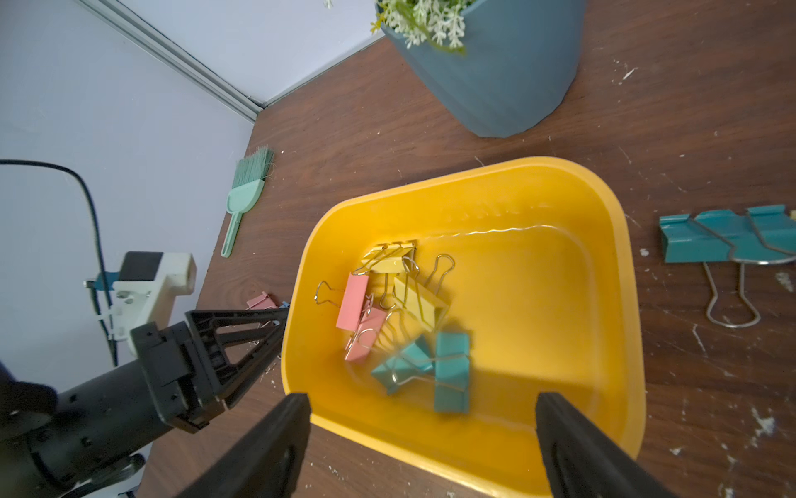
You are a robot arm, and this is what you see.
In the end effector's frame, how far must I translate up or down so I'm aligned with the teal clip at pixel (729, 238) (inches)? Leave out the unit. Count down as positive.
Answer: -1
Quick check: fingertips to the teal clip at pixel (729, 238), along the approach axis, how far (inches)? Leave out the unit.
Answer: 3
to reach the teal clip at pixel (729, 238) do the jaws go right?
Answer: Yes
